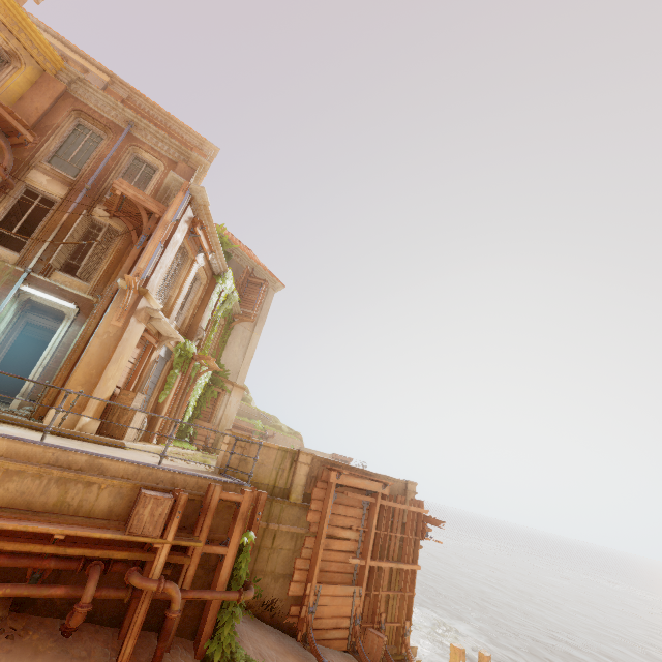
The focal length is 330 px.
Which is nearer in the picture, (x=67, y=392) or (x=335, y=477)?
(x=67, y=392)

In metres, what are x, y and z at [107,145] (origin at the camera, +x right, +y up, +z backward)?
(-9.65, 8.00, -14.26)

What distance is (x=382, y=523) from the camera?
38.0ft

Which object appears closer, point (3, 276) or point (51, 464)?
point (51, 464)

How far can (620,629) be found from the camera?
38.3 meters

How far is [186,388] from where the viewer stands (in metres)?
17.7

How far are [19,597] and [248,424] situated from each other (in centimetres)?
2431

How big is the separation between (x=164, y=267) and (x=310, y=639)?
1222 centimetres

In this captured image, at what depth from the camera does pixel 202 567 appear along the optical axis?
678cm

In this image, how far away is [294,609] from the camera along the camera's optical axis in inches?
371

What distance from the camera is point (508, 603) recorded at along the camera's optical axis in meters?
37.2

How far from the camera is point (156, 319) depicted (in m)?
11.6

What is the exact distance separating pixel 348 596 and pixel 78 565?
26.0 ft

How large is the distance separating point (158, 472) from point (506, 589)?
5641cm

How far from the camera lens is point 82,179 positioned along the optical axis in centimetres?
1347

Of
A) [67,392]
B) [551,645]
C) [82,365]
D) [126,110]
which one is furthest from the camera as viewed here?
[551,645]

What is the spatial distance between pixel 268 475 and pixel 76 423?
18.1 ft

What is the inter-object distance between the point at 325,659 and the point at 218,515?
501cm

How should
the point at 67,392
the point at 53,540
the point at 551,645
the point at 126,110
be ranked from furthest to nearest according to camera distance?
the point at 551,645
the point at 126,110
the point at 67,392
the point at 53,540

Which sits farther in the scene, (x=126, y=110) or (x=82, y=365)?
(x=126, y=110)

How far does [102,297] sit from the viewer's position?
10898mm

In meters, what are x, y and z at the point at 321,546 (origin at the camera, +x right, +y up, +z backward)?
(-0.30, -6.48, -9.95)

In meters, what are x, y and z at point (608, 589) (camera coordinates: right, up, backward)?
(59.42, -55.21, -70.81)
